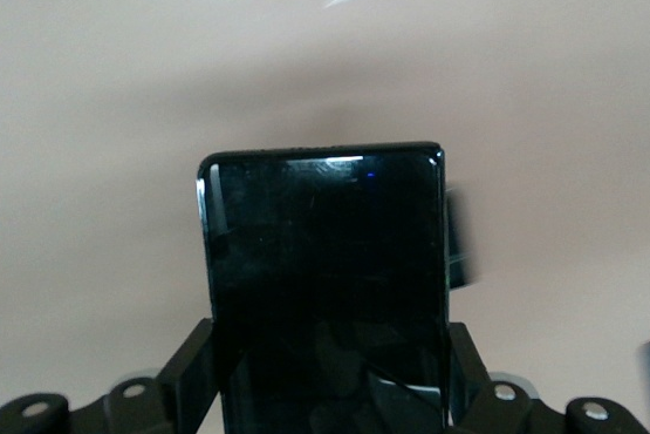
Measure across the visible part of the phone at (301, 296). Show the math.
Actual span ≈ 6.9 cm
Edges: (211, 300), (448, 290)
Apparent span = √((448 − 211)² + (300 − 290)²) = 237 px
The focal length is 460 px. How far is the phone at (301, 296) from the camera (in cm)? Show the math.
Depth = focal length × actual span ÷ apparent span = 460 × 6.9 ÷ 237 = 13.4 cm
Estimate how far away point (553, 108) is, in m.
0.330
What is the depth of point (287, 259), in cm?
13.0
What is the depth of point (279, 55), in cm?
29.5
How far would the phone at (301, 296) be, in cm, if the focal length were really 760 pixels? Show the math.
Depth = focal length × actual span ÷ apparent span = 760 × 6.9 ÷ 237 = 22.1 cm
